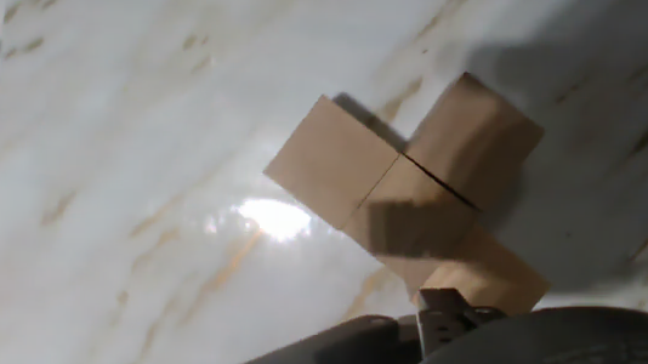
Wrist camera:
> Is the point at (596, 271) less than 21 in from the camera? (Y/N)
Y
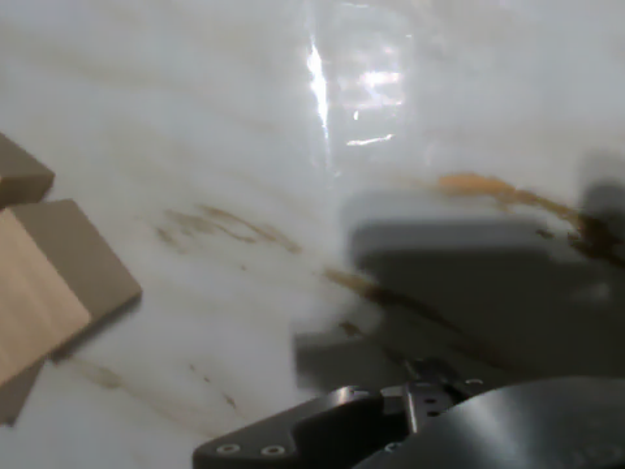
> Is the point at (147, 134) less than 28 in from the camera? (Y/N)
Y
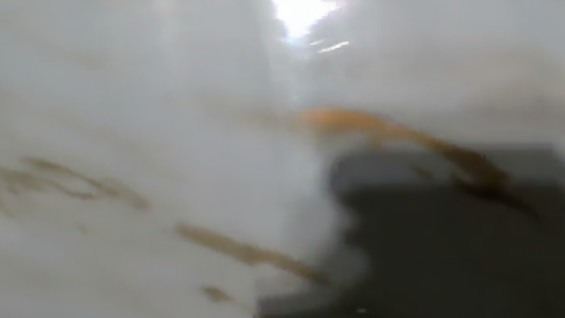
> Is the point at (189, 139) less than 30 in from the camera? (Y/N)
Y
